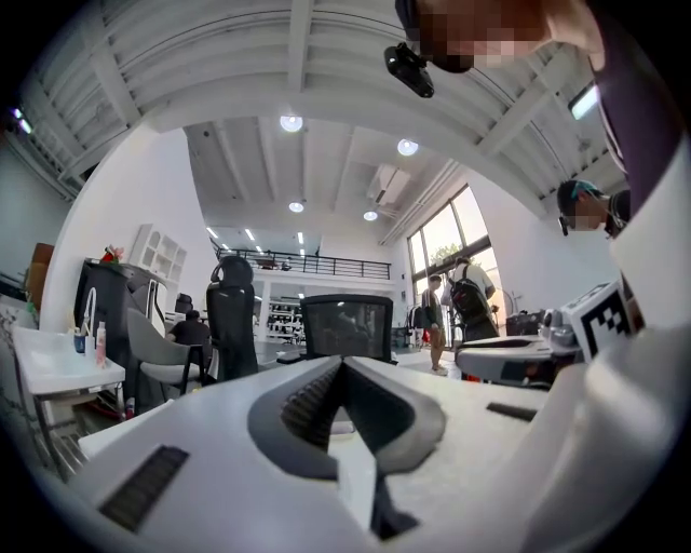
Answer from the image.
ok so the surface at (421, 281) and the surface at (353, 252), which one is further away from the camera in this shot
A: the surface at (353, 252) B: the surface at (421, 281)
-> A
What is the distance between the camera and the surface at (441, 241)?
A: 2.57 m B: 4.63 m
-> B
what depth is the surface at (251, 237) at
A: 4.19 m B: 6.00 m
-> B
The surface at (294, 214): more than 3.5 m from the lens or not?
A: No B: Yes
-> B
does the surface at (365, 140) sit closer to the lens than the surface at (412, 337) does
A: Yes B: No
-> A
